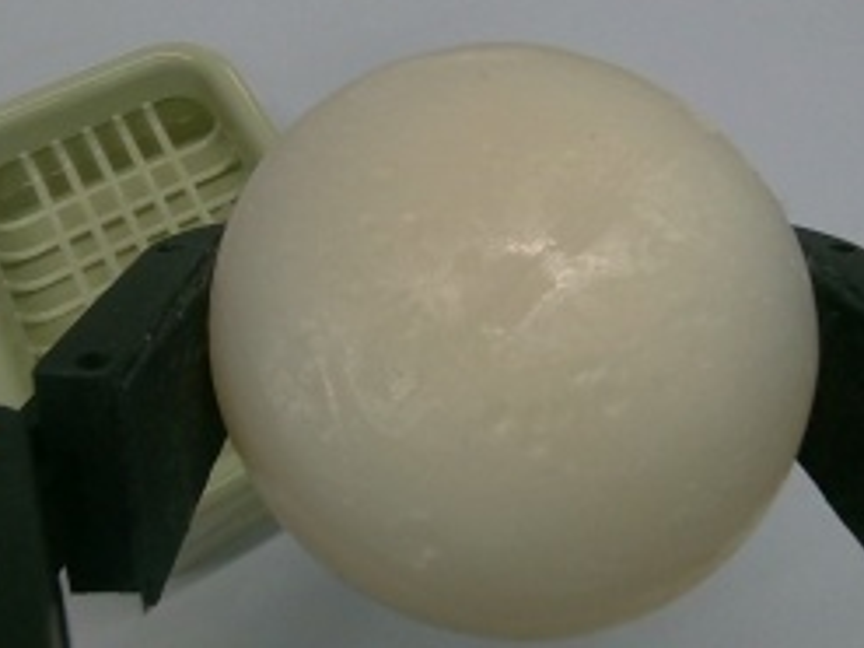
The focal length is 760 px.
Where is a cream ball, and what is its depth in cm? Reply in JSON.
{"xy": [512, 334], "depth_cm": 6.9}
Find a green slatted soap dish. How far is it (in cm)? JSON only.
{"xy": [92, 211], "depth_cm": 20.2}
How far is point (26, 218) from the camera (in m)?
0.199
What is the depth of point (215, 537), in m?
0.167
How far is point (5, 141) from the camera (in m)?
0.198
